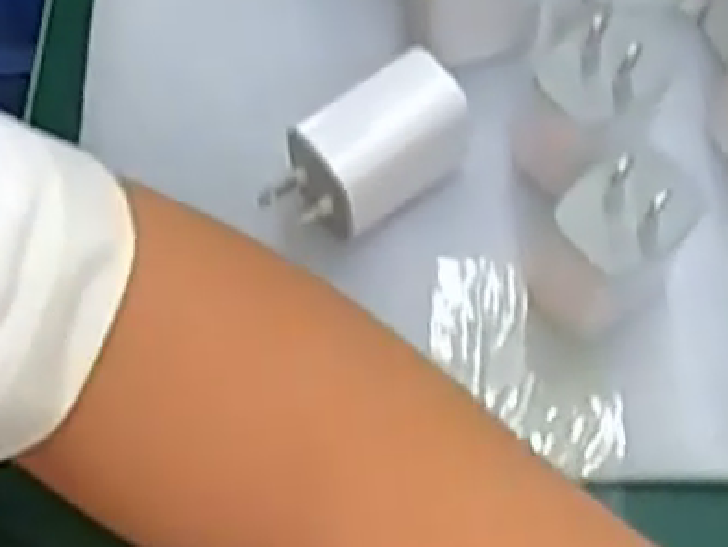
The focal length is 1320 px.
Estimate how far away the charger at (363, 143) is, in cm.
39.0
